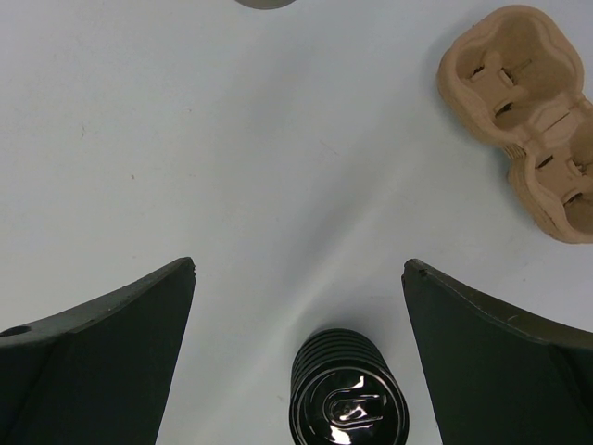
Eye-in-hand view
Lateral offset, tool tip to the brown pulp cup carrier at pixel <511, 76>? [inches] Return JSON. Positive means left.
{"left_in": -8.0}
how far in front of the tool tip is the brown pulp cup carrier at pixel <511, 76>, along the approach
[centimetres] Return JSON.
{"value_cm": 24.5}
